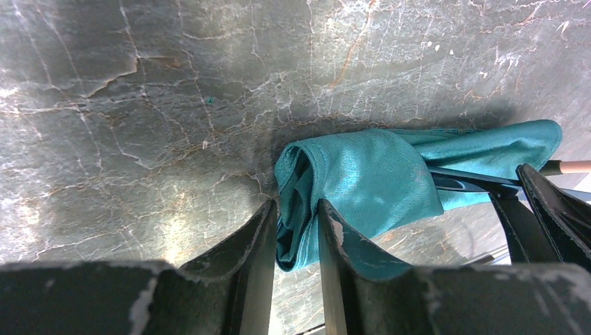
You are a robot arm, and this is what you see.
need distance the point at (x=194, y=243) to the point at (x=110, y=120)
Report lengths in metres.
about 0.076 metres
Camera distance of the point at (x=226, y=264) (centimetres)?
about 7.4 centimetres
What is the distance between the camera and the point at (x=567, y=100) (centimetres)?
about 28.9 centimetres
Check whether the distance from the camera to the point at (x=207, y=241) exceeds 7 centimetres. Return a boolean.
true
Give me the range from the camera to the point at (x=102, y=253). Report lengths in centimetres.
about 12.4 centimetres
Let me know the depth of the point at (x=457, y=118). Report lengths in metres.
about 0.203 metres
